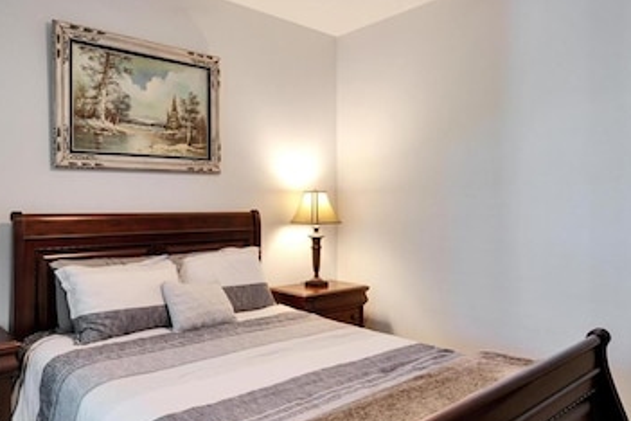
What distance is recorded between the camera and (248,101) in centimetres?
373

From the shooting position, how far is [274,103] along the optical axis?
153 inches

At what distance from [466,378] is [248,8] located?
116 inches

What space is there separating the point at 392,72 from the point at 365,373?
8.60 ft

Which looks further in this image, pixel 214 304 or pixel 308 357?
pixel 214 304

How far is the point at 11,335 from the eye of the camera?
7.96 feet

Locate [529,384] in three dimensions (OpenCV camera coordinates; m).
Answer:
(0.61, 0.51, 1.54)

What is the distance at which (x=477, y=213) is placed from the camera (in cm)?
351

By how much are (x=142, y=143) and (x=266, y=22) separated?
4.71 ft

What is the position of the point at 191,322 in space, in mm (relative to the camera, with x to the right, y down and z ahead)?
(-648, 580, 2547)

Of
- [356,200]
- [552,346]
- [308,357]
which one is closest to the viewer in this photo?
[308,357]

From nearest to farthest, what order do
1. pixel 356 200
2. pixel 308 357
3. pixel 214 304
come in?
1. pixel 308 357
2. pixel 214 304
3. pixel 356 200

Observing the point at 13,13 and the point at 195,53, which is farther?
the point at 195,53

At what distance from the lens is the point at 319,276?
13.4 feet

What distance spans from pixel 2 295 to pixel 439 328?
2797 mm

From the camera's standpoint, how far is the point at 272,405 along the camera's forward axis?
1.64m

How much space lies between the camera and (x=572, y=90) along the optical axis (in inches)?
123

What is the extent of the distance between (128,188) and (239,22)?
1.49m

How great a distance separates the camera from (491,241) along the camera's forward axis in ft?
11.3

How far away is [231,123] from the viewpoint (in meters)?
3.61

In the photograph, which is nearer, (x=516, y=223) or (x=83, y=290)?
(x=83, y=290)

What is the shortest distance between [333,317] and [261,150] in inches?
52.8

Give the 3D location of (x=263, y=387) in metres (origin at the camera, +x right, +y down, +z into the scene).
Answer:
(-0.19, 0.64, 1.79)
